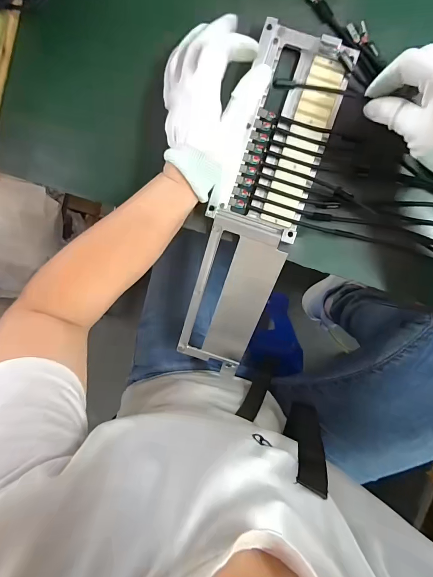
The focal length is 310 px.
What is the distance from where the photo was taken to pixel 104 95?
443mm

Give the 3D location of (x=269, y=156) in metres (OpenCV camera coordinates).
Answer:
(0.057, -0.141, 0.334)

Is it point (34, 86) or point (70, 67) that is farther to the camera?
point (70, 67)

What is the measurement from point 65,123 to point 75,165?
0.051 metres

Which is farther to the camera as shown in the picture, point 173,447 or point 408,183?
point 408,183

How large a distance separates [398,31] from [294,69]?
1.039ft

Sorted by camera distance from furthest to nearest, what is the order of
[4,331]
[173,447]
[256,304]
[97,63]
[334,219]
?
[97,63], [256,304], [334,219], [4,331], [173,447]

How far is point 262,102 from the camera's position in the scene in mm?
327

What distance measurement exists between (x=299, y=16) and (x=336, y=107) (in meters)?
0.100

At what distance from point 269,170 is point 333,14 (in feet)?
0.542

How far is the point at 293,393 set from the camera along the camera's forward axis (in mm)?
485

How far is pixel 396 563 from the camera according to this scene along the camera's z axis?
0.205 metres

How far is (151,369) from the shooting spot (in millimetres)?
513

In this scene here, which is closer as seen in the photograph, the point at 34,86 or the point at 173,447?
the point at 173,447

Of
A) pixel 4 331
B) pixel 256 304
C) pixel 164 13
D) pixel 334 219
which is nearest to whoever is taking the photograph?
pixel 4 331

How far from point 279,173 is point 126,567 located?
33.6cm

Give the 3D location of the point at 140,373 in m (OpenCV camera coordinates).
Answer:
(-0.130, 0.145, 0.532)

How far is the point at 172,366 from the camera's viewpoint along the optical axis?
1.628 ft

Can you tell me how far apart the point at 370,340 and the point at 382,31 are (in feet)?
1.624

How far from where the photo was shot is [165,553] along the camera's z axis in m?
0.171

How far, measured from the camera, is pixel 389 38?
0.501m

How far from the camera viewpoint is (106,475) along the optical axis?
20.6 centimetres

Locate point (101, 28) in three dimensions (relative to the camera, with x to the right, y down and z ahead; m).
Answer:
(-0.152, -0.345, 0.413)
